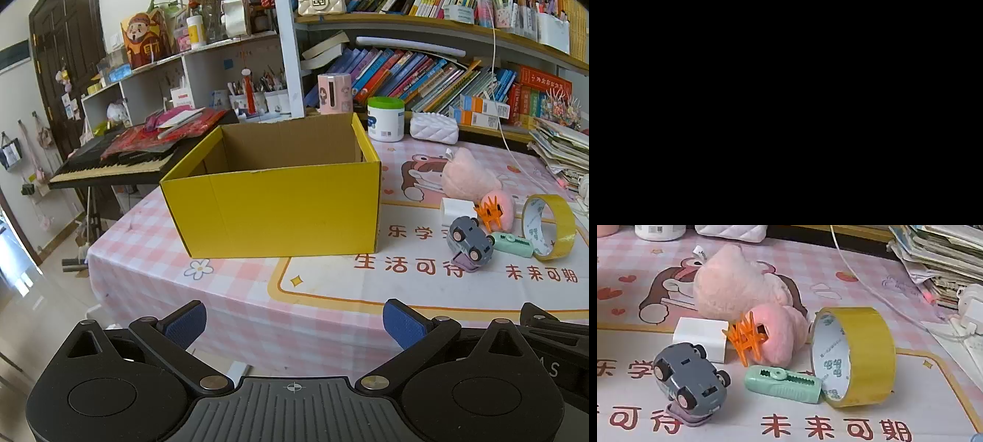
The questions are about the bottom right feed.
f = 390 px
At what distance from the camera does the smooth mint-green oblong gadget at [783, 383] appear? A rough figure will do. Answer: It's 34 cm away.
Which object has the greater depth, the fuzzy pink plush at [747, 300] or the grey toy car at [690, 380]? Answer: That's the fuzzy pink plush.
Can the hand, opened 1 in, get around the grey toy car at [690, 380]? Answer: nope
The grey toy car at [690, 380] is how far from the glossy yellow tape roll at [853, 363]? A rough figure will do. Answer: The distance is about 12 cm.
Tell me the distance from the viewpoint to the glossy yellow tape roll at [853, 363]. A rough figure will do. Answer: The camera is 30 cm from the glossy yellow tape roll at [853, 363].
